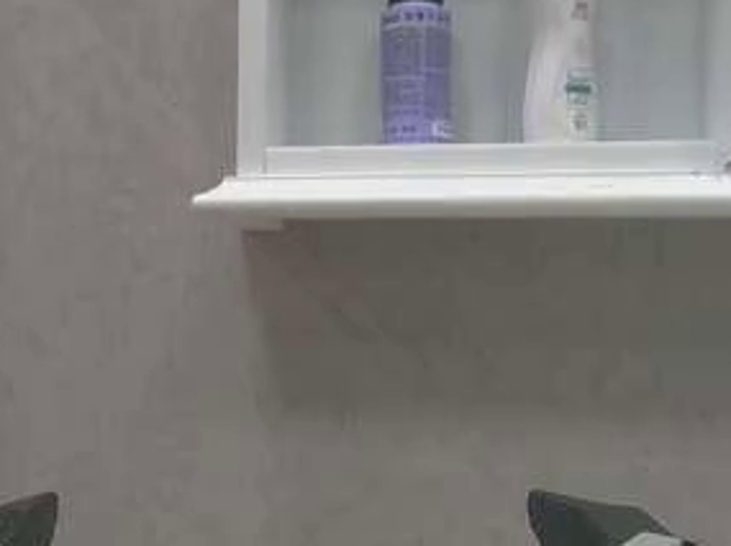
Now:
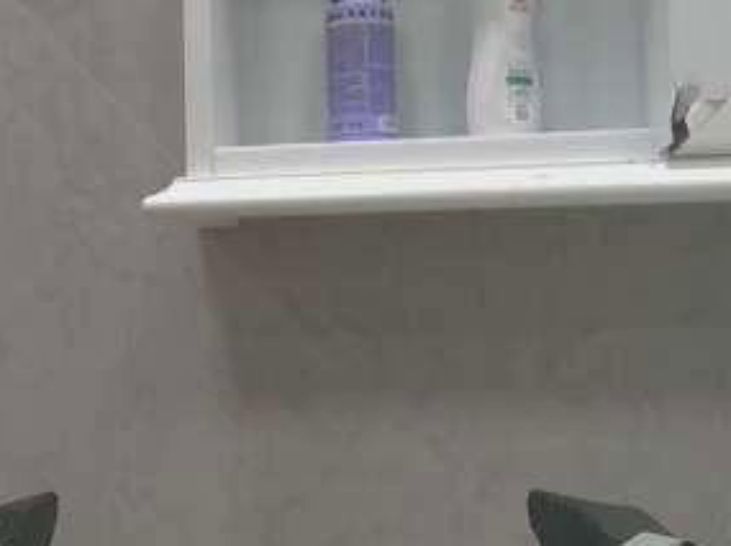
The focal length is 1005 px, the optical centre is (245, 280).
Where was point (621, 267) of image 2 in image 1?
[675, 283]
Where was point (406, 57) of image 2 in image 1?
[460, 63]
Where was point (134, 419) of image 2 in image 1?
[170, 422]
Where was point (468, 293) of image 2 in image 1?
[516, 305]
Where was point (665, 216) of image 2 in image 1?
[722, 232]
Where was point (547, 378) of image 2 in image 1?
[596, 393]
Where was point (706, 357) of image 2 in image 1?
out of view
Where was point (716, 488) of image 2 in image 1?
out of view
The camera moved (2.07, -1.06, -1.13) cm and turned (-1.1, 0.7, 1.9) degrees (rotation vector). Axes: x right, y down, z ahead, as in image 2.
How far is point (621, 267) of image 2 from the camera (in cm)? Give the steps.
Same point in image 1: (675, 283)
Lens distortion: small
With the camera's turn undone = (675, 283) rotated by (1.1, -0.7, -1.9) degrees = (660, 250)
Shift in x = 660 - 621 = 39 px
Pixels from centre = 660 - 245 = 415 px
Depth = (focal length * move right - pixels from centre * move ahead) / shift = (1005 * 2.07 - 415 * (-1.13)) / 39 = (2080.35 - (-468.95)) / 39 = 2549.3 / 39 = 65.4 cm
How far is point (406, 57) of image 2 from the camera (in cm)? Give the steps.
Same point in image 1: (460, 63)
Lens distortion: small
With the camera's turn undone = (460, 63) rotated by (1.1, -0.7, -1.9) degrees = (440, 36)
Shift in x = 440 - 406 = 34 px
Pixels from centre = 440 - 245 = 195 px
Depth = (focal length * move right - pixels from centre * move ahead) / shift = (1005 * 2.07 - 195 * (-1.13)) / 34 = (2080.35 - (-220.35)) / 34 = 2300.7 / 34 = 67.7 cm
